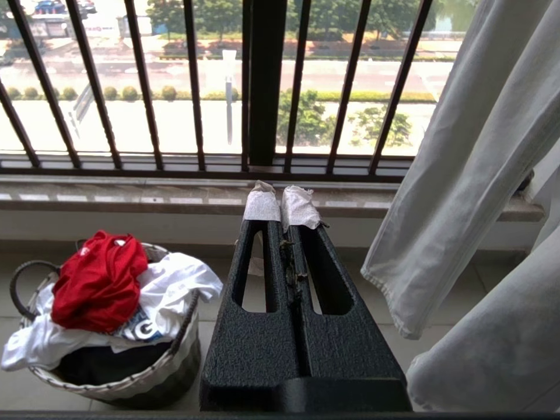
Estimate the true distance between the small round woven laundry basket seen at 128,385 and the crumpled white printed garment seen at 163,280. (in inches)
7.5 inches.
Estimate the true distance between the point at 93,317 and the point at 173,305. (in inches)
5.6 inches.
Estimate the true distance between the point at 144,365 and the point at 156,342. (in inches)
1.7 inches.
